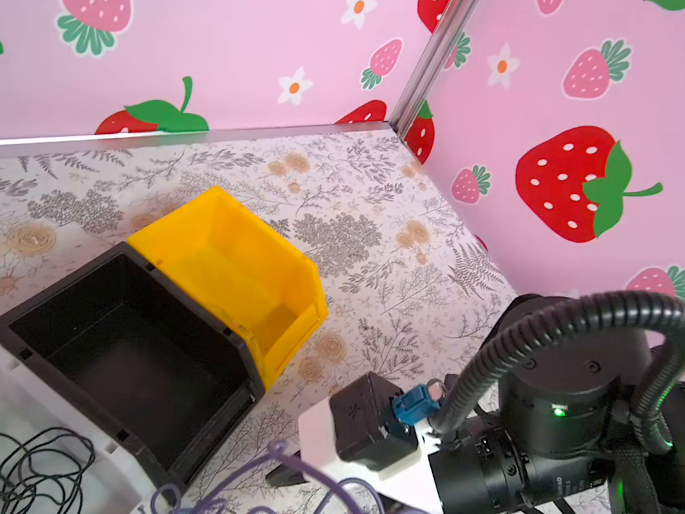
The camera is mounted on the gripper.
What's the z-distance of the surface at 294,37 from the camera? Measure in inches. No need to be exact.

26 inches

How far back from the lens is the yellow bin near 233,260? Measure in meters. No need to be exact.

0.53 meters

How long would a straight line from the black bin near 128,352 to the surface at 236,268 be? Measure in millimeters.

148 millimeters

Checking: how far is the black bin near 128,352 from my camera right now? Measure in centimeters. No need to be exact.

43 centimeters

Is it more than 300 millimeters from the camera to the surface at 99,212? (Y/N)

Y

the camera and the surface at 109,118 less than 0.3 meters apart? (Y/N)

N

